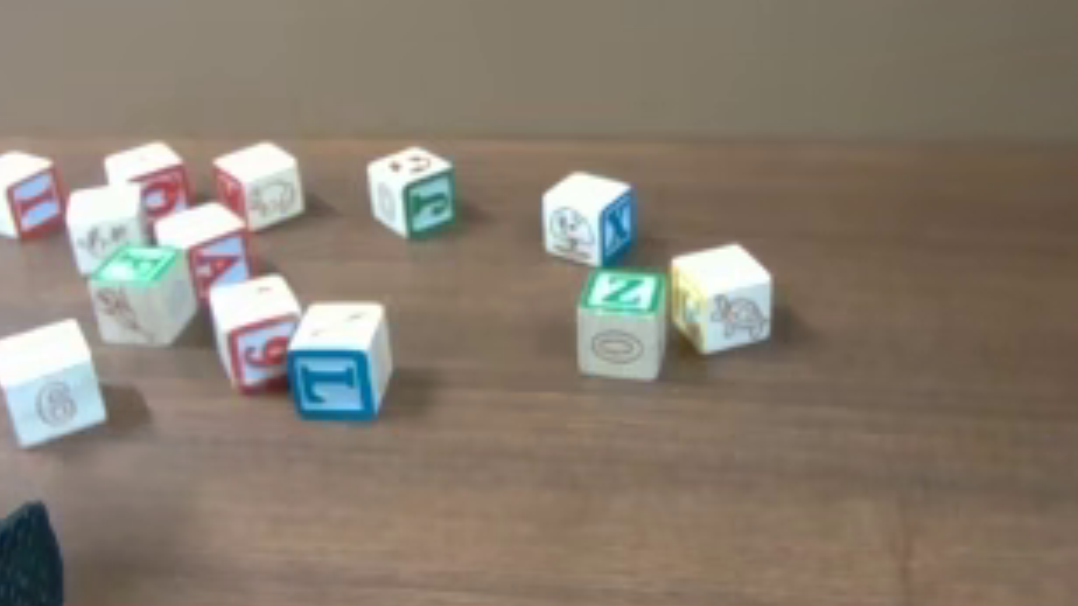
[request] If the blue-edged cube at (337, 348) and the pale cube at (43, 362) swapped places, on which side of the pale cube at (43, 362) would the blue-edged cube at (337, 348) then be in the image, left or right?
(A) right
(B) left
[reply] (B) left
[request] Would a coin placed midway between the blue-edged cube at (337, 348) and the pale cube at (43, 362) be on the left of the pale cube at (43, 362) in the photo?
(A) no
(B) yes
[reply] (A) no
